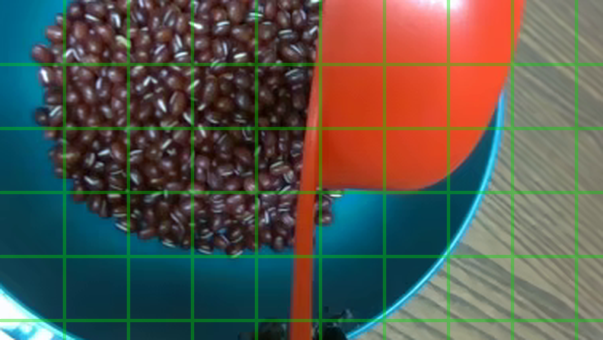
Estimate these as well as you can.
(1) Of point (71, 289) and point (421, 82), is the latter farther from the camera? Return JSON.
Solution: {"estimate": false}
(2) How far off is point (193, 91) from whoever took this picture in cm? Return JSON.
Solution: {"estimate_cm": 18.5}
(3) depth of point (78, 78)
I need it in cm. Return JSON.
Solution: {"estimate_cm": 18.5}
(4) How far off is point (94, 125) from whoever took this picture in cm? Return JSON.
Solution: {"estimate_cm": 18.3}
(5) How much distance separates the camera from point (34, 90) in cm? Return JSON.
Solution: {"estimate_cm": 18.1}
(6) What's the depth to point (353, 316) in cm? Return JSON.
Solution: {"estimate_cm": 15.6}
